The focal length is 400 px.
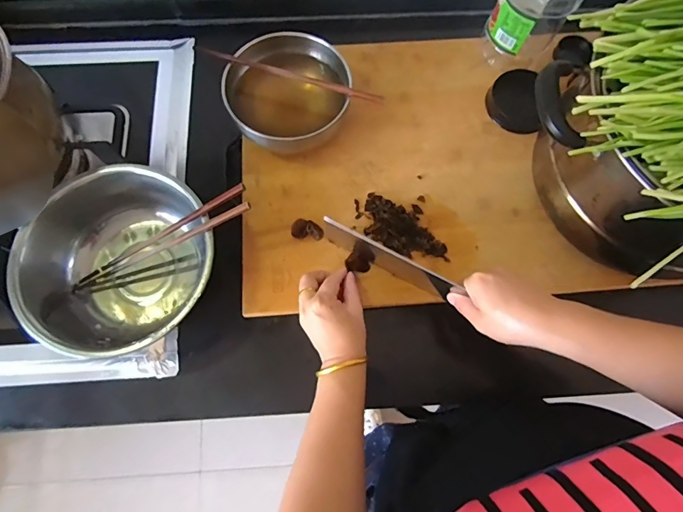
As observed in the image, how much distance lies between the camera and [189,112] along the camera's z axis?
0.567 meters

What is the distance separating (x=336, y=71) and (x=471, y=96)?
0.632 ft

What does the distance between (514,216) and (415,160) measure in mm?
146

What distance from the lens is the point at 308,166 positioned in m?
0.525

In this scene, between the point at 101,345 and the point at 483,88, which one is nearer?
the point at 101,345

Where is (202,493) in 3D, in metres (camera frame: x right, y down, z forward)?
(-0.383, 0.656, 1.123)

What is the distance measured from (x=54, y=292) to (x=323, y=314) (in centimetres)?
30.2

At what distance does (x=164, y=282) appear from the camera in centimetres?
49.5

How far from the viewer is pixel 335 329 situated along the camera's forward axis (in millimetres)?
411

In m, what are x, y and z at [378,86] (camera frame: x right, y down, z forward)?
(0.053, -0.241, 0.563)

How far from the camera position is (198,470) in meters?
1.137

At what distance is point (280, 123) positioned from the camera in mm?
527

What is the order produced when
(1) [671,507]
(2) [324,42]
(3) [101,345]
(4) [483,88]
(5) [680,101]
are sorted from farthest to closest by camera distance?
(4) [483,88] → (2) [324,42] → (3) [101,345] → (5) [680,101] → (1) [671,507]

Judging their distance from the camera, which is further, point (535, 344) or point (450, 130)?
point (450, 130)

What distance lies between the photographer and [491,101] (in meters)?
0.542

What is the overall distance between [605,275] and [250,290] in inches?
16.71

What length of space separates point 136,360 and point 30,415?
0.425 feet

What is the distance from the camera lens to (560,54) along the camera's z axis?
56.5 centimetres

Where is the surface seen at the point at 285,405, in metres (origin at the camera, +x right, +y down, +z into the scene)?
(-0.063, 0.168, 0.456)

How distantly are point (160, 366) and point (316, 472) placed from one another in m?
0.242

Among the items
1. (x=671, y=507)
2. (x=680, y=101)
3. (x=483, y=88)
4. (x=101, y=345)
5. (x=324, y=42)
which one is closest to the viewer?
(x=671, y=507)

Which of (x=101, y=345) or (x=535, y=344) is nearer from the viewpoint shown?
(x=535, y=344)

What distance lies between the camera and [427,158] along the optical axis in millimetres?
528
